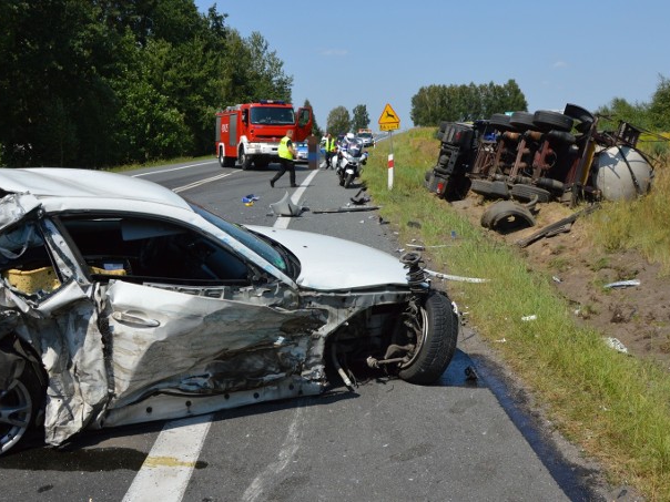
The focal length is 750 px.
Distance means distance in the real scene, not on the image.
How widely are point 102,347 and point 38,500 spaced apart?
884 mm

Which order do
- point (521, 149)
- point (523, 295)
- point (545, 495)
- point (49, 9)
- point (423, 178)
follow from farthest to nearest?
1. point (49, 9)
2. point (423, 178)
3. point (521, 149)
4. point (523, 295)
5. point (545, 495)

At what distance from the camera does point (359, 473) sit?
4119mm

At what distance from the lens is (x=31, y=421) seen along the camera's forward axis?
4.25 metres

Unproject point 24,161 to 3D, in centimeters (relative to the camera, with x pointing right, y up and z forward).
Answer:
(-1260, 365, 2986)

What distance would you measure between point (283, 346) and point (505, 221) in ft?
29.7

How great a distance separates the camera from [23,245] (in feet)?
13.9

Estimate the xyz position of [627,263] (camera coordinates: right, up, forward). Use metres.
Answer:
(3.70, -0.15, 9.65)

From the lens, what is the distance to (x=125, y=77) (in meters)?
49.2

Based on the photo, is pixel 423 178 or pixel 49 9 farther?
pixel 49 9

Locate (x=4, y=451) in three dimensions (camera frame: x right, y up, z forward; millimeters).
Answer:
(-1870, -1138, 4157)

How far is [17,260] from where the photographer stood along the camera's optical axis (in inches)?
173

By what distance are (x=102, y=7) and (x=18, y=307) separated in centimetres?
6671

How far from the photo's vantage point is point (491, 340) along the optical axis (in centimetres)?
652

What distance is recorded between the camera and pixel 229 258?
5.08 metres

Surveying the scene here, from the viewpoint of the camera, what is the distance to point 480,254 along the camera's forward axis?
31.6ft

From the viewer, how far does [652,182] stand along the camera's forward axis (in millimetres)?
13188

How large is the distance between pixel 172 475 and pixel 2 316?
128cm

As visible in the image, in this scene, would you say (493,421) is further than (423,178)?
No

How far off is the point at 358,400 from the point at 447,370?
1003 millimetres

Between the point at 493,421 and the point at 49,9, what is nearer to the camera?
the point at 493,421

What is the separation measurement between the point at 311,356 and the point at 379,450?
31.3 inches

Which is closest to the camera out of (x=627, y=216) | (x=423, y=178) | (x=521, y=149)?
(x=627, y=216)
